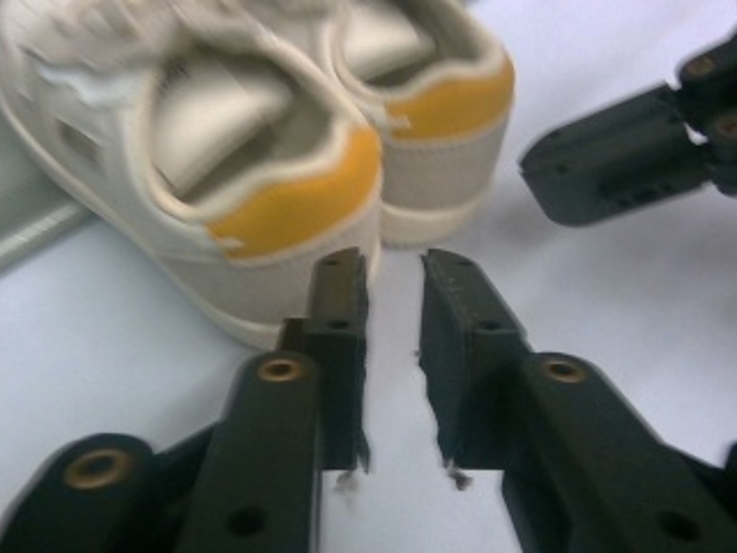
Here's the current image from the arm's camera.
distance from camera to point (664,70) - 252 mm
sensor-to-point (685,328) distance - 176 mm
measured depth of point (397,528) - 134 mm
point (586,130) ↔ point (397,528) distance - 120 mm
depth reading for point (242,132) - 130 mm
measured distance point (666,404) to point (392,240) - 102 mm
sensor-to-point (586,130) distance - 140 mm
